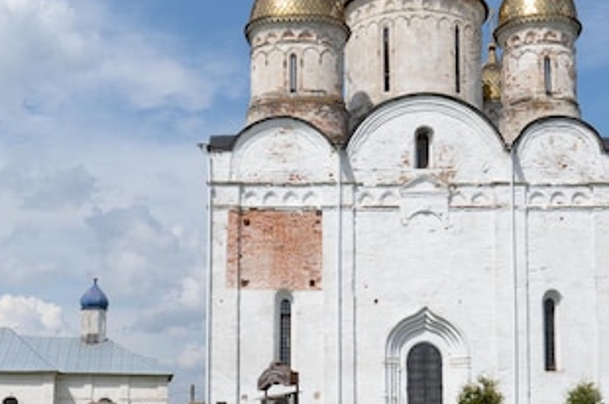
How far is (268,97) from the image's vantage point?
1269 inches

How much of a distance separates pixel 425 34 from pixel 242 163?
709cm

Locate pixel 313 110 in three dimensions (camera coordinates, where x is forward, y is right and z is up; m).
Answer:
(31.75, 0.25, 2.58)

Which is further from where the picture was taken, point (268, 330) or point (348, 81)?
point (348, 81)

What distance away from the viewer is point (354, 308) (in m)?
29.1

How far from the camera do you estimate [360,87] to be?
33.4 m

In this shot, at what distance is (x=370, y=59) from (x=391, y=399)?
10.2 m

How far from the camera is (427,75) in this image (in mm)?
32534

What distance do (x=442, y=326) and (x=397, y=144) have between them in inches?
197

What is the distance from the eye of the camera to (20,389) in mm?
45920

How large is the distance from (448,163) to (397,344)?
16.4 ft

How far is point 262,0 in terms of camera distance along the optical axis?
3304 cm

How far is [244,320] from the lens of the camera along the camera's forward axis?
94.5ft

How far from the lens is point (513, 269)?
29.3 m

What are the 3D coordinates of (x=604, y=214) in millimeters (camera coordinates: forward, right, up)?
(29770, 7938, -336)

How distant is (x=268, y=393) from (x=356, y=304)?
12023 millimetres

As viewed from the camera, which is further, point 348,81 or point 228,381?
point 348,81

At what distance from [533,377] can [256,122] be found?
9826 mm

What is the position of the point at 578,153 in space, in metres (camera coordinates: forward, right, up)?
(30.28, 7.39, 1.30)

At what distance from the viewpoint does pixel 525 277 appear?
2938 cm
